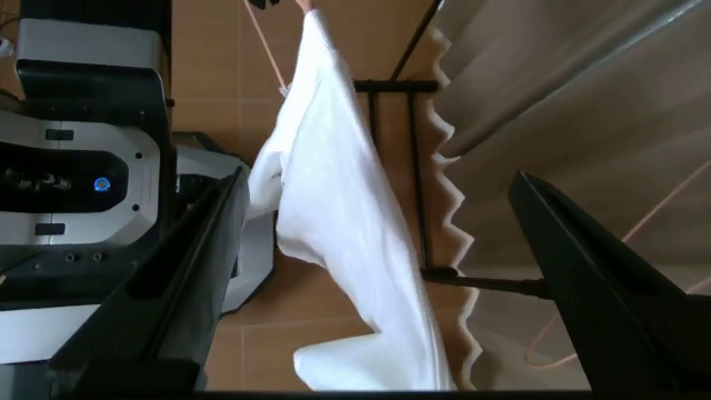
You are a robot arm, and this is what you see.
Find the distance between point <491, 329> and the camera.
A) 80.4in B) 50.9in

B

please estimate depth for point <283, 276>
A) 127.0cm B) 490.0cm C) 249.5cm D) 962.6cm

A

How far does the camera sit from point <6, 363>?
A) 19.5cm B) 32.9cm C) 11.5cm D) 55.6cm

B

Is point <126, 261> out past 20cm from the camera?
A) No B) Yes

B

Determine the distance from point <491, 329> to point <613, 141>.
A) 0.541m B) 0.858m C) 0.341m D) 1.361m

B

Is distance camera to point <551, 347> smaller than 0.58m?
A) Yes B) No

B

